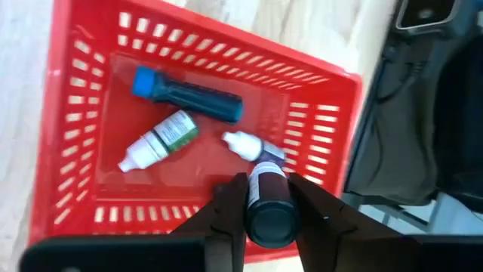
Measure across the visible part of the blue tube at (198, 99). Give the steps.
Actual span ≈ 6.3 cm
Edges: (134, 79), (242, 113)
Span in pixels = √((242 − 134)² + (113 − 79)²) = 113 px
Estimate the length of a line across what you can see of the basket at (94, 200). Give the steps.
Actual span ≈ 15.3 cm
Edges: (41, 116), (348, 148)
Span in pixels = √((348 − 41)² + (148 − 116)²) = 309 px
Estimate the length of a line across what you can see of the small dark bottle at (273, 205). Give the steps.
Actual span ≈ 1.5 cm
Edges: (247, 205), (293, 205)
Span in pixels = 293 − 247 = 46 px
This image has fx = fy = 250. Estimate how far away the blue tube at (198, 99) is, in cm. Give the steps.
Depth = focal length × actual span ÷ span in pixels = 250 × 6.3 ÷ 113 = 13.9 cm
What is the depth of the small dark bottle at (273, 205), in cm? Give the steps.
Depth = focal length × actual span ÷ span in pixels = 250 × 1.5 ÷ 46 = 8.2 cm
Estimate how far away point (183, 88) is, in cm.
13.8
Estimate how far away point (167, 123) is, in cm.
14.1
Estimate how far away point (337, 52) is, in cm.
21.1
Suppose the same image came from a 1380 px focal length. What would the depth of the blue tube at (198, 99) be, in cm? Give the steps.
Depth = focal length × actual span ÷ span in pixels = 1380 × 6.3 ÷ 113 = 76.9 cm
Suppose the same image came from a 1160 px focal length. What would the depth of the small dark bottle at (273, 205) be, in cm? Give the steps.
Depth = focal length × actual span ÷ span in pixels = 1160 × 1.5 ÷ 46 = 37.8 cm
